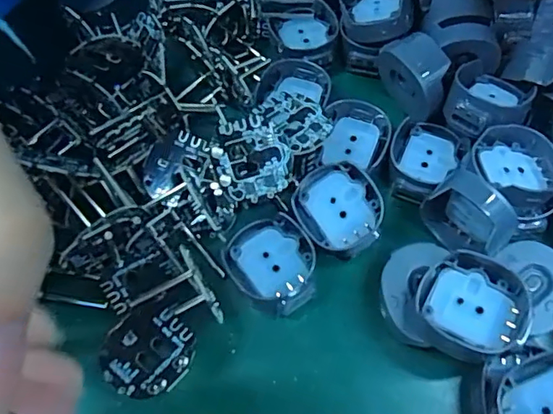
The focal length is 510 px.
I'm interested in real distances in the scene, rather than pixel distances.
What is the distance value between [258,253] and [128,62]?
87 mm

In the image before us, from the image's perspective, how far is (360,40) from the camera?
0.183m

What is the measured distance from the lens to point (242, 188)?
0.486 ft

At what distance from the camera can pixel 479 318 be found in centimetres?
12.6

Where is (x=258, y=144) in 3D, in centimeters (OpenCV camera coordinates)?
(-0.5, -1.8, 14.7)

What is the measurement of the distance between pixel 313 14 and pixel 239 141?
79 mm

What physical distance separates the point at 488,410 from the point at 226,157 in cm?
9.6

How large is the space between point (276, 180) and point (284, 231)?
0.060ft

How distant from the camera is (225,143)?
0.482ft

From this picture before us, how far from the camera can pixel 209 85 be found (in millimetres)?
185

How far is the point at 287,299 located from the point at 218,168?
43 mm

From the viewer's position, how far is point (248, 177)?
0.148 metres

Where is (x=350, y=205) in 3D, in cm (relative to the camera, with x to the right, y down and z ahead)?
(2.3, 0.0, 15.4)

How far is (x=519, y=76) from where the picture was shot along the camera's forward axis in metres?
0.167

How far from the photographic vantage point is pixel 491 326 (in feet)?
0.411

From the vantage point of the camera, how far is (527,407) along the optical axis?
0.390 feet

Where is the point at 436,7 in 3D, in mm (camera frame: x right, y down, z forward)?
(55, -68, 170)
